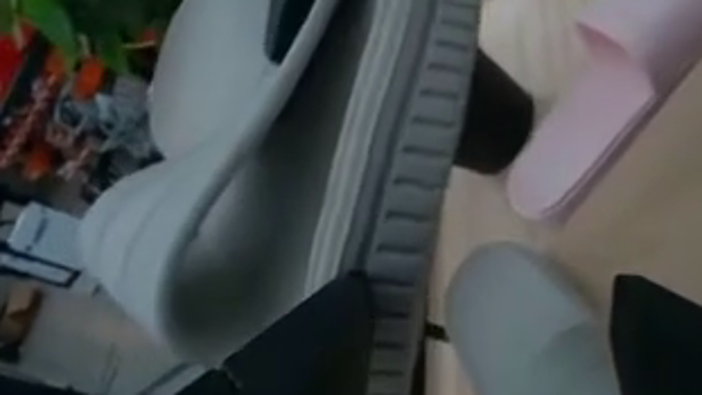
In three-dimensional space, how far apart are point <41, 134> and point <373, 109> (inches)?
approx. 149.7 inches
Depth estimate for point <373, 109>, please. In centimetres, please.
approx. 12.0 centimetres
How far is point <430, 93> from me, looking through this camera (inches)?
approx. 4.8 inches
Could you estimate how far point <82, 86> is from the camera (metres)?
approx. 3.227 metres
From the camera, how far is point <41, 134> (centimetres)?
approx. 362.0 centimetres
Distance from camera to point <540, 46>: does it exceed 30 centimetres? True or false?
true
